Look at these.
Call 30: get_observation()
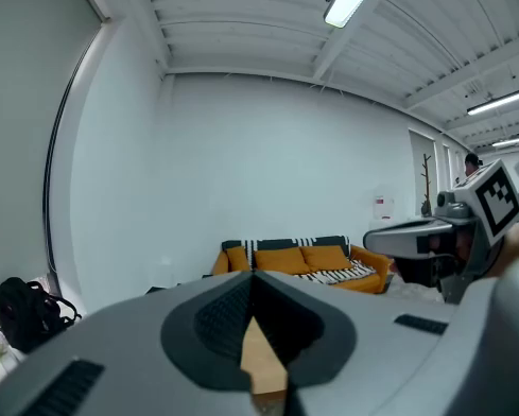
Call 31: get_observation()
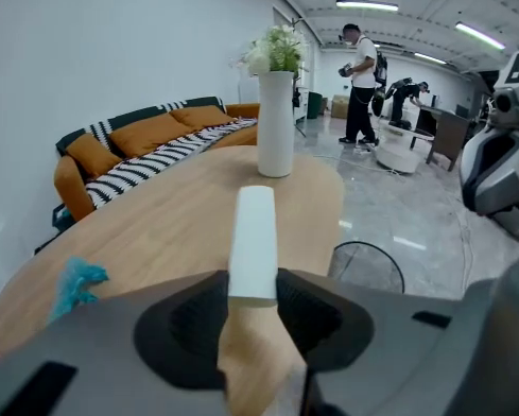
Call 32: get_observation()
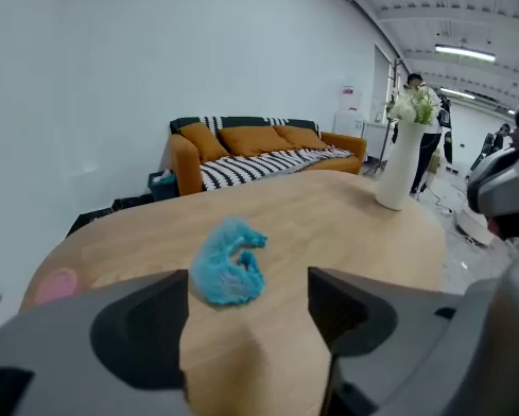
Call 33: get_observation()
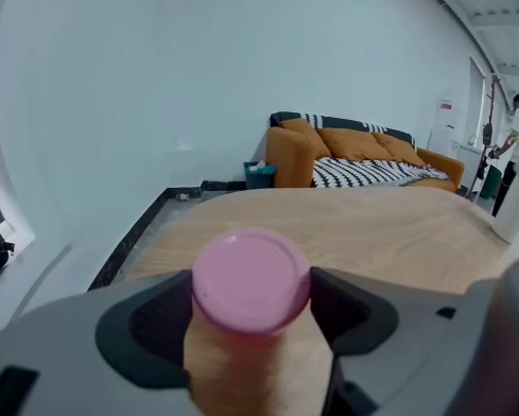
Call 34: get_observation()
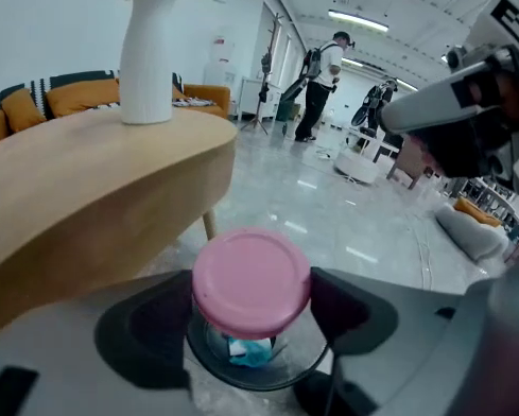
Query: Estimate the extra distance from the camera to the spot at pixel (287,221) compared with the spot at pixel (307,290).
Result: 0.70 m
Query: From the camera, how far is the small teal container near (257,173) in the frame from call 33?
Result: 0.89 m
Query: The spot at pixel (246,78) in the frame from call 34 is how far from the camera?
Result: 2.17 m
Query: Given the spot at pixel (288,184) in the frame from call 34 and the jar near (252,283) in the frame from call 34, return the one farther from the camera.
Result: The spot at pixel (288,184) in the frame from call 34
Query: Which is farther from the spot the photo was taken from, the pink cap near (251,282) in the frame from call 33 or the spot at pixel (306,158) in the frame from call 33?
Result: The spot at pixel (306,158) in the frame from call 33
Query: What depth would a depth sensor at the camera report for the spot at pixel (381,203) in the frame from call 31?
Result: 0.98 m
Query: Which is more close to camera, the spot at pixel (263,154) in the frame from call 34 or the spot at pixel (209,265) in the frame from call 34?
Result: The spot at pixel (209,265) in the frame from call 34
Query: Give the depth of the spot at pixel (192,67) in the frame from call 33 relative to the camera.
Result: 0.77 m
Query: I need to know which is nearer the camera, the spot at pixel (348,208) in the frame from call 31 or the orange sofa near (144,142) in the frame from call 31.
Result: The orange sofa near (144,142) in the frame from call 31
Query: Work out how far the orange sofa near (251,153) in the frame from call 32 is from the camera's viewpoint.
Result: 0.98 m
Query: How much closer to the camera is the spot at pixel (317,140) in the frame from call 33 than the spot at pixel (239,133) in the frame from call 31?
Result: 0.25 m
